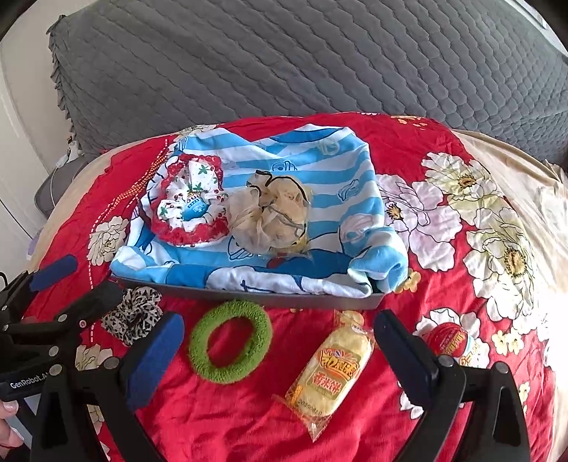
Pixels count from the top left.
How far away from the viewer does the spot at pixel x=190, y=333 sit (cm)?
around 20.2 centimetres

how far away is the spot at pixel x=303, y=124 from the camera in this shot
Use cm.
around 41.2 centimetres

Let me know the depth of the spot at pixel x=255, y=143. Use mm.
around 315 millimetres

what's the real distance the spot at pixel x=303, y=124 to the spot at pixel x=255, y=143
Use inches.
around 5.8 inches

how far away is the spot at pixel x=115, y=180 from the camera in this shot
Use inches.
around 14.9 inches

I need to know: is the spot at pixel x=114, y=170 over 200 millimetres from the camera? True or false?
true

